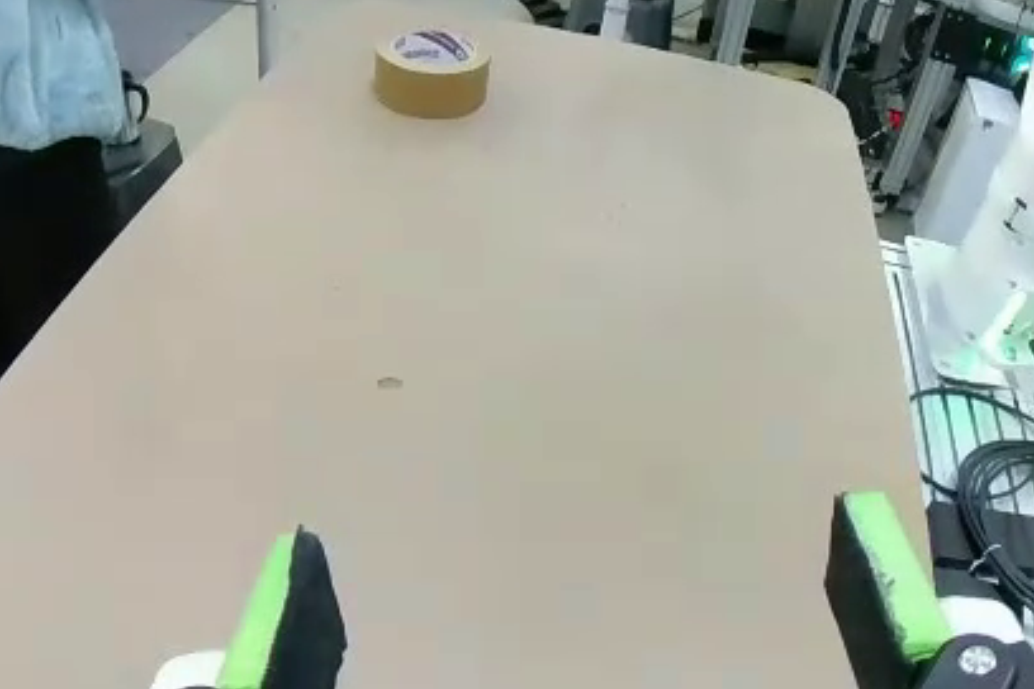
Input: Planning a pinch grasp on the tape roll at pixel [432, 72]: how wide is it?
a) 492 millimeters
b) 229 millimeters
c) 107 millimeters
Output: c
Input: Camera distance of the tape roll at pixel [432, 72]?
a) 163 millimeters
b) 480 millimeters
c) 280 millimeters
d) 822 millimeters
Output: d
